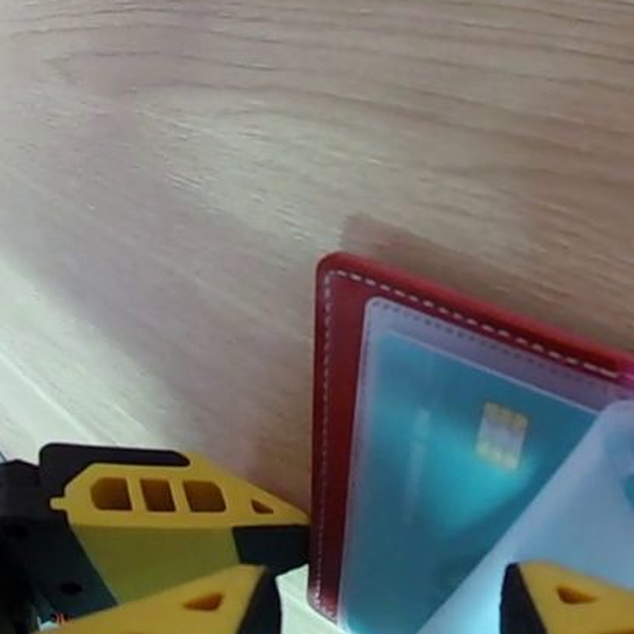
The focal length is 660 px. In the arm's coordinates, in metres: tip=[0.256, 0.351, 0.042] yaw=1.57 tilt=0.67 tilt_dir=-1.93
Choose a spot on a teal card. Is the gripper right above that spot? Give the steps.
Teal card: pixel (457, 445)
Going straight down, the gripper lands at: (486, 509)
Error right in the image ≈ -0.007 m
Error up in the image ≈ 0.012 m
Image right, in the arm's axes = (cos(yaw), sin(yaw)) = (cos(1.57), sin(1.57)) = (0.001, 1.000)
Image up, in the arm's axes = (-sin(yaw), cos(yaw)) = (-1.000, 0.001)
Move = error right × image right + error up × image up = -0.007 × (0.001, 1.000) + 0.012 × (-1.000, 0.001) = (-0.012, -0.007) m
New position = tip + move = (0.256, 0.351) + (-0.012, -0.007) = (0.244, 0.344) m
Distance to move = √((-0.012)² + (-0.007)²) = 0.014 m
Lined up (within 0.02 m)? 0.014 < 0.02, so yes
